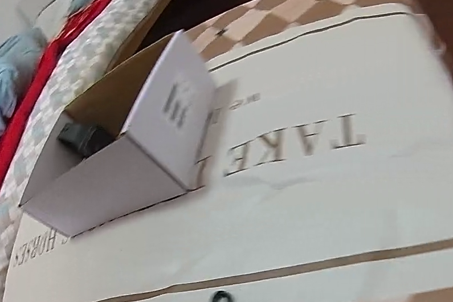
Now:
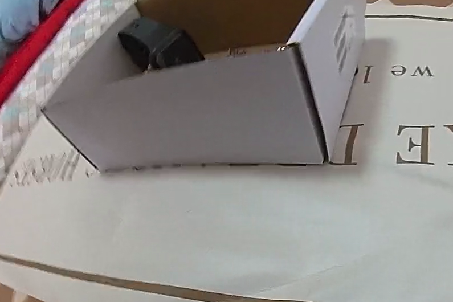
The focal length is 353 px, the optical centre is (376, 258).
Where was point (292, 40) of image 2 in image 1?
[124, 129]
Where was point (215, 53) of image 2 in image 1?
hidden
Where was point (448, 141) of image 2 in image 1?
[258, 147]
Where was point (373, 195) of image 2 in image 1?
[212, 204]
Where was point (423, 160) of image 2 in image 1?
[241, 168]
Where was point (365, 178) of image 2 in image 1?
[208, 194]
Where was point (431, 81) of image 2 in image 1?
[258, 104]
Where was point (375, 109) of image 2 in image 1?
[217, 141]
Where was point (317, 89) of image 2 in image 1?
[154, 149]
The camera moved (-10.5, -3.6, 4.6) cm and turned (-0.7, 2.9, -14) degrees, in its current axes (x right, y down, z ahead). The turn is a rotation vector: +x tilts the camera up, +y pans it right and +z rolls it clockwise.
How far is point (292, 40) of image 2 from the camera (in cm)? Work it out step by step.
Match in image 1: (124, 129)
Lens distortion: too large to triangulate
Estimated depth ≈ 10.4 cm
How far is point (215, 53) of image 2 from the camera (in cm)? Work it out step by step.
Match in image 1: hidden, so can't triangulate
Estimated depth ≈ 22.1 cm
